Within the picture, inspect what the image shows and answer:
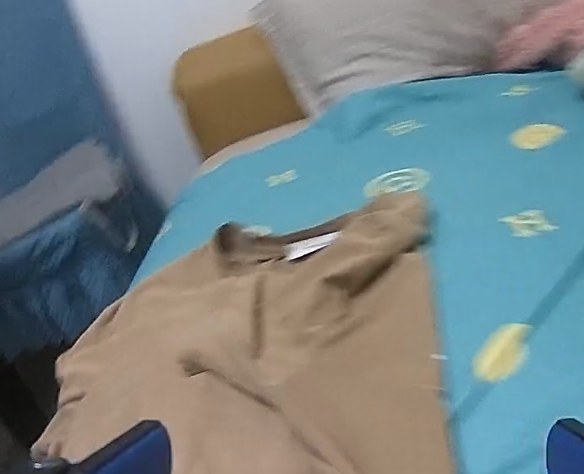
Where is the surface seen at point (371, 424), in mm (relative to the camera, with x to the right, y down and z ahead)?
(53, 128, 416)

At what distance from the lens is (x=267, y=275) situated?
2.105 ft

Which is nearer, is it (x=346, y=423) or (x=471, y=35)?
(x=346, y=423)

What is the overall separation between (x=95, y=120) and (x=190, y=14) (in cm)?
31.6

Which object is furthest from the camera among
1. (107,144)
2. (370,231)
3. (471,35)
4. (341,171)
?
(107,144)

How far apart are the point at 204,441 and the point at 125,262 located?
79.7cm

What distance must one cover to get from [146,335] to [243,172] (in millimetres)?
427

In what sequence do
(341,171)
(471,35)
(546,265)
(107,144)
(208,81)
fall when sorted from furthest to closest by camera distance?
1. (107,144)
2. (208,81)
3. (471,35)
4. (341,171)
5. (546,265)

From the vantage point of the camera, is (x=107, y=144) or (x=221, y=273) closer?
(x=221, y=273)

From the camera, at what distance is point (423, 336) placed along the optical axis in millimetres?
486

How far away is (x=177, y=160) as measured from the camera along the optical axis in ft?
4.654

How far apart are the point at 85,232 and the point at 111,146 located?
1.162 ft

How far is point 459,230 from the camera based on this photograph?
2.103 feet

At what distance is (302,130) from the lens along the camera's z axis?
3.542ft

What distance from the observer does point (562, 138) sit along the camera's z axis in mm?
752

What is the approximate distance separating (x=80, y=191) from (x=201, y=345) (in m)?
0.699

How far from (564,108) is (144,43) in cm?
89.2

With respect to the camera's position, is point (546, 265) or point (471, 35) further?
point (471, 35)

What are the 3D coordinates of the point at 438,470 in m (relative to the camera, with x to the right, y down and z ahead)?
(0.089, 0.145, 0.365)

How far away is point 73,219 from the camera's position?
1.075 metres

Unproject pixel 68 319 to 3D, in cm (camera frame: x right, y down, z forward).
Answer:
(-42.7, 15.0, 113.5)

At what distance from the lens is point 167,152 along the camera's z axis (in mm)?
1415

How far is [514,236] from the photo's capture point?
0.597 metres
